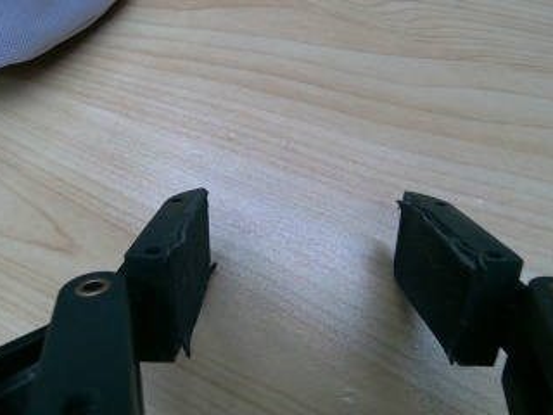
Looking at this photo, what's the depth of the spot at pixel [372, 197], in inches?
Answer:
5 in.
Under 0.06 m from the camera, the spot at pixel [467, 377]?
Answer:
No.
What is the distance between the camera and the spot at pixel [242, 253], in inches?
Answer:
4 in.
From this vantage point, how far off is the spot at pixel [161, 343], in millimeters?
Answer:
70 mm.
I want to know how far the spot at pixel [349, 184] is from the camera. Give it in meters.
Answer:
0.12 m.
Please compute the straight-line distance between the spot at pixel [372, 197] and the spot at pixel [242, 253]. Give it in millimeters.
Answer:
44 mm.
